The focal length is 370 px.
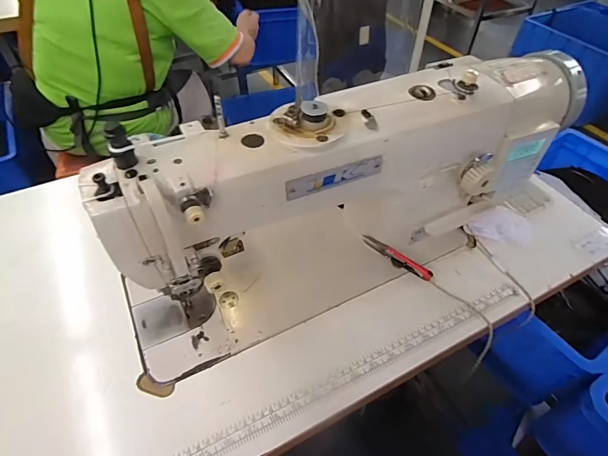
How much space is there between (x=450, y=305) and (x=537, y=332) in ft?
0.532

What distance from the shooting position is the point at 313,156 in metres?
0.348

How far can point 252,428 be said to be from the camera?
15.43 inches

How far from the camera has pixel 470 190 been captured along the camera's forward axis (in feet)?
1.500

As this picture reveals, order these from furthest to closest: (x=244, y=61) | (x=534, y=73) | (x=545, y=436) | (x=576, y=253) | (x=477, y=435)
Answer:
1. (x=244, y=61)
2. (x=477, y=435)
3. (x=545, y=436)
4. (x=576, y=253)
5. (x=534, y=73)

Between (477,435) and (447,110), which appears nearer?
(447,110)

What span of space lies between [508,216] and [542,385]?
0.925ft

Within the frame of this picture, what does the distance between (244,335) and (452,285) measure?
0.924 feet

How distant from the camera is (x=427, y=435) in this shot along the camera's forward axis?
0.997m

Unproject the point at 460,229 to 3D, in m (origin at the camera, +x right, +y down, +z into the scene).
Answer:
(0.236, 0.002, 0.563)

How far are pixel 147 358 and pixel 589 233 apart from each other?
64.8 cm

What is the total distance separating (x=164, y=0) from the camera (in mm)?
855

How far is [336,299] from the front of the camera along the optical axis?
498 mm

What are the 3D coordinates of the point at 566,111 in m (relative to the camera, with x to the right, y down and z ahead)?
(0.338, -0.150, 0.484)

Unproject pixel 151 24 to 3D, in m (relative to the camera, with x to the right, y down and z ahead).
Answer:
(-0.353, -0.470, 0.867)

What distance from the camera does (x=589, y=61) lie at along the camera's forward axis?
1867 mm

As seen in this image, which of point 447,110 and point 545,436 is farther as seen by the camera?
point 545,436

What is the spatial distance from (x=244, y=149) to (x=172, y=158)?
6.4 cm

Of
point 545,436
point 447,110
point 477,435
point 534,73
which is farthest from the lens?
point 477,435

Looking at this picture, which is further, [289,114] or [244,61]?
[244,61]

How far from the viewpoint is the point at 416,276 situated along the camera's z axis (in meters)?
0.506

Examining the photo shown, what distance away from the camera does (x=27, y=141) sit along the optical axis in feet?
3.548

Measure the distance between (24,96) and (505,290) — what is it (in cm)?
125.9
